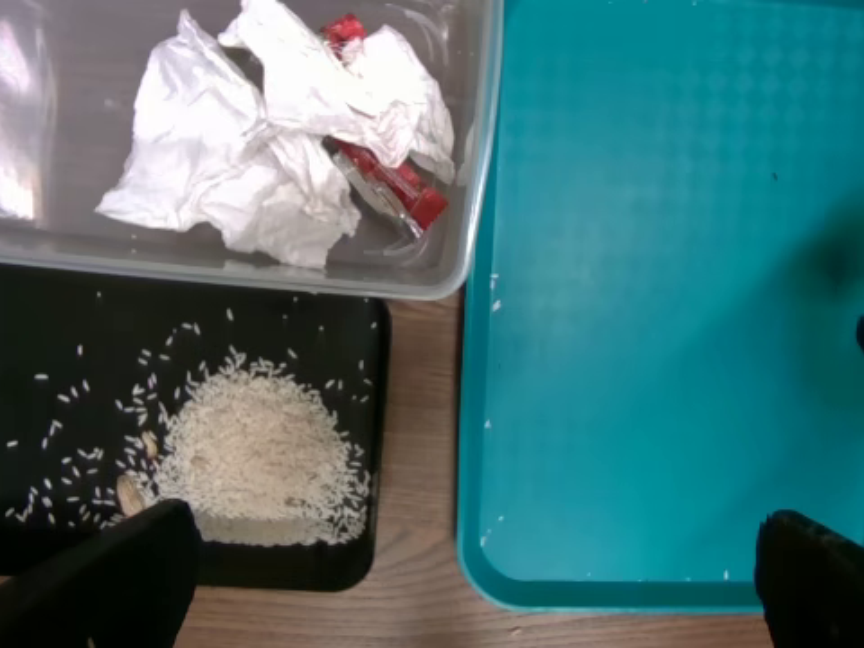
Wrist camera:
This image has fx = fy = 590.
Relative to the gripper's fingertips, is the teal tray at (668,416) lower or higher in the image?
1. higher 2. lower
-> 1
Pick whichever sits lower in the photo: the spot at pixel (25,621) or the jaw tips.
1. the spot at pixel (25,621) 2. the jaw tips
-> 1
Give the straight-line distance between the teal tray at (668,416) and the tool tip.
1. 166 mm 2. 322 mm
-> 2
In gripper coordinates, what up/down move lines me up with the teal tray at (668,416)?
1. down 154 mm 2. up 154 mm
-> 1
